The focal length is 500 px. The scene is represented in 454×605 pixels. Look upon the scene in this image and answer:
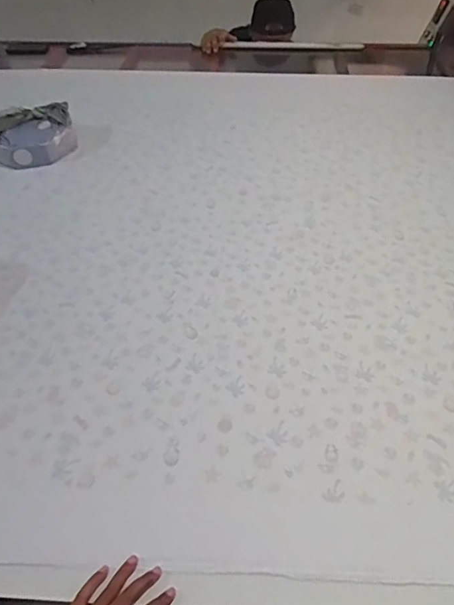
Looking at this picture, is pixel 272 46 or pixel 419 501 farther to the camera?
pixel 272 46

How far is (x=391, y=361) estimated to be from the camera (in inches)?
35.02

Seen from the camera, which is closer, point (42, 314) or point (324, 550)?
point (324, 550)

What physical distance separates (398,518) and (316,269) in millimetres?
502

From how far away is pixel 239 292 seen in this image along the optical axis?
39.77 inches

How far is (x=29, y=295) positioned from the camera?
3.365 feet

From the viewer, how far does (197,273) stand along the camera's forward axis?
40.92 inches

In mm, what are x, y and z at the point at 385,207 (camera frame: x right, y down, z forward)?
(387, -233, 1200)

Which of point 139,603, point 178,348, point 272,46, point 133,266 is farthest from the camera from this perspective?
point 272,46

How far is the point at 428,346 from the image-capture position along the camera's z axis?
908 millimetres

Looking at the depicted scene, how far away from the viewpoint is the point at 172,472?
2.478ft

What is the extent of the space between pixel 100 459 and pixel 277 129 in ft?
3.730

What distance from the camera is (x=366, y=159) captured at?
1364 mm

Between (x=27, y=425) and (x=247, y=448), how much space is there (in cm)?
35.1

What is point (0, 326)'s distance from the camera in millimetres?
969

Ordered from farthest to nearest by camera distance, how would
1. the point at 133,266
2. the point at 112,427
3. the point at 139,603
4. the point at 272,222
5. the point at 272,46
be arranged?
the point at 272,46 > the point at 272,222 > the point at 133,266 > the point at 112,427 > the point at 139,603

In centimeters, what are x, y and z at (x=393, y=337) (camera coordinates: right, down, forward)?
(30.7, 6.3, 92.6)

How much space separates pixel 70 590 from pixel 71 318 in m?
0.472

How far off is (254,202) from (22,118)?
29.24 inches

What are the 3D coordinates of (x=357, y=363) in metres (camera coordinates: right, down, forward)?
(0.229, 0.105, 0.884)

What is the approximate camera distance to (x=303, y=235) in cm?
113.3

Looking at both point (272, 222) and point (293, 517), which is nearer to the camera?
point (293, 517)

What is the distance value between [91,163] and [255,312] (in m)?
0.718
